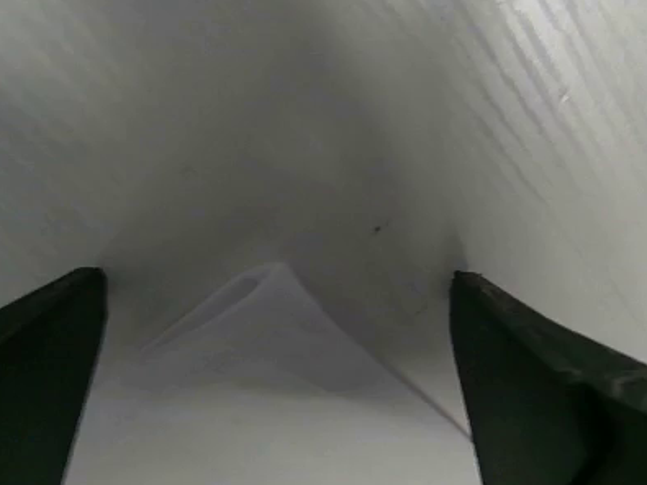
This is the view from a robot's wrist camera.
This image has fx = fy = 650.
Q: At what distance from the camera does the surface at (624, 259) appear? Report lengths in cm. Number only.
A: 15.2
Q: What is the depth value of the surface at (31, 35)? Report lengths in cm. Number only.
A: 12.4
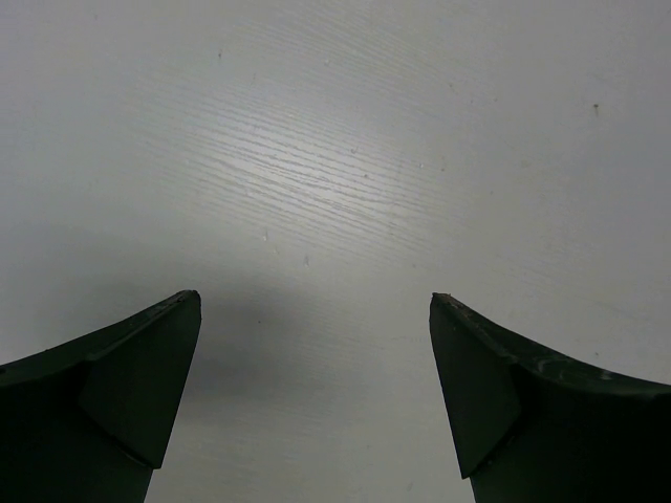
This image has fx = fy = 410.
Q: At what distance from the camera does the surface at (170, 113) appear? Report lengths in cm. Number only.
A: 26.0
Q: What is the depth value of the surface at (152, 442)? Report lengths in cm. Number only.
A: 11.2
